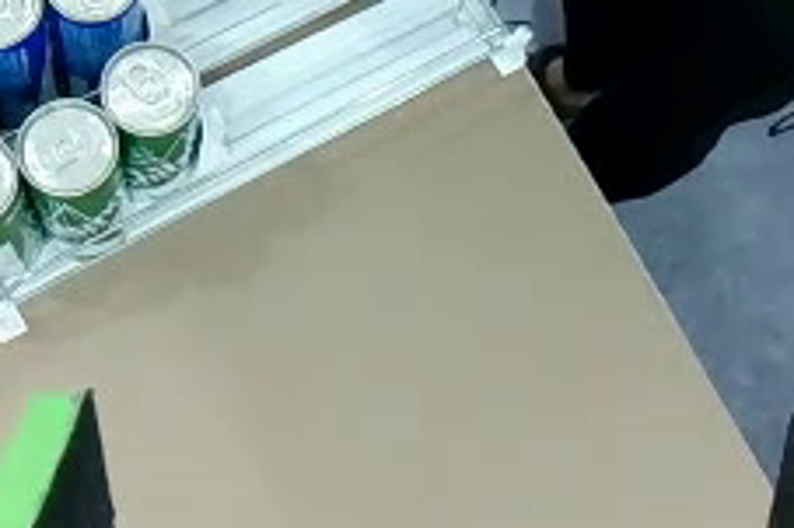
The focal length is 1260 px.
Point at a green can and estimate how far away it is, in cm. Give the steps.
Pixel: (64, 145)
Endpoints: (28, 184), (116, 159)
Apparent span = √((116 − 28)² + (184 − 159)²) = 91 px
True span ≈ 4.6 cm
Distance = focal length × true span / apparent span = 1260 × 4.6 / 91 = 63.7 cm
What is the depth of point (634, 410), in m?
0.76
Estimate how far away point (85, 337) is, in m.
0.72
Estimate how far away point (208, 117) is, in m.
0.78
